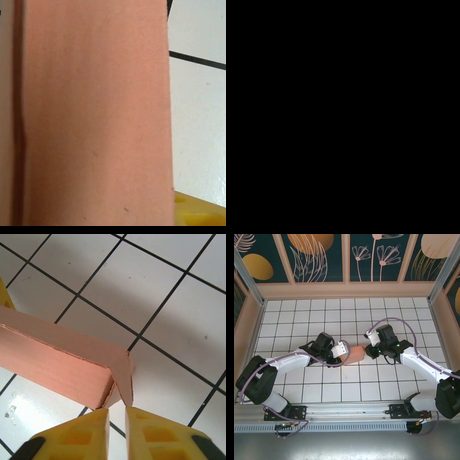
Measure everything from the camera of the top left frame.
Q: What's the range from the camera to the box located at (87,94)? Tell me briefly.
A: 5.9 cm, roughly.
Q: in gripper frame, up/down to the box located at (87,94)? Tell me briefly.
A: Looks like 4.8 cm up.
